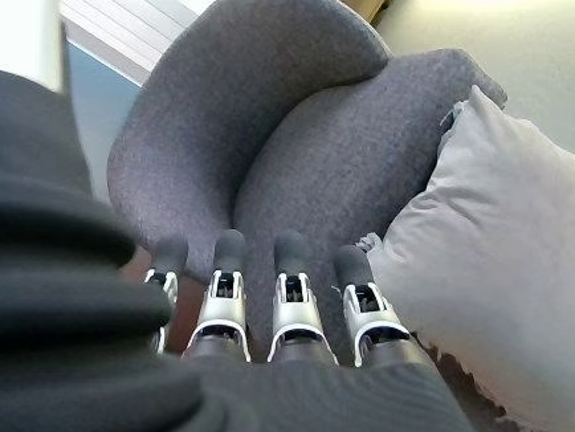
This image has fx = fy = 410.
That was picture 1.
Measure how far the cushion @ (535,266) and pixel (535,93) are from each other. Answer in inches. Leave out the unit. 25.0
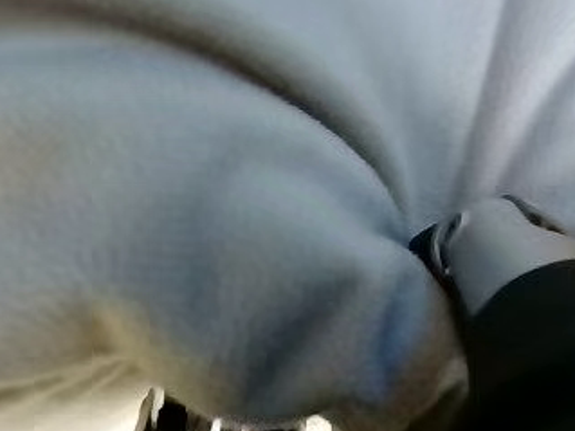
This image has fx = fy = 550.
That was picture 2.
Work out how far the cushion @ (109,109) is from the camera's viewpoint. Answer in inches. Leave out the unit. 3.1
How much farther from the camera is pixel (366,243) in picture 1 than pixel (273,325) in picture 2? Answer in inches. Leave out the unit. 26.9
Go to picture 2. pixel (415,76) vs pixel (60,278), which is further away pixel (415,76)
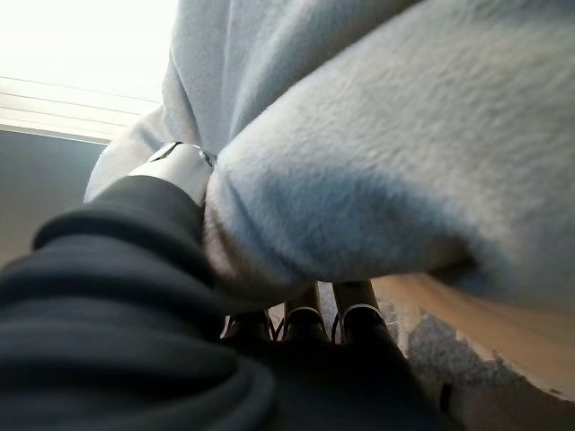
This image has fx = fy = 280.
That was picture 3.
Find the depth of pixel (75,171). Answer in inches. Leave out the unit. 31.8
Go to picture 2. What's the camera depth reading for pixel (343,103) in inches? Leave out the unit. 3.7
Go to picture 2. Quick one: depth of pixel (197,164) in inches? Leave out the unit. 3.1
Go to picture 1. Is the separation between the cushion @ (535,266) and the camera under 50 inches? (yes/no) yes
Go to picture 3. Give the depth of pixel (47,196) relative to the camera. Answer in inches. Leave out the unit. 31.2
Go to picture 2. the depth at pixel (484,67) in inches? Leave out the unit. 4.4
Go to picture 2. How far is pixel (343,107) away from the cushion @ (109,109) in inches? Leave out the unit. 1.5
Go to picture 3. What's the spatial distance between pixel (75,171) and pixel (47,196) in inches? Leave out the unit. 3.9
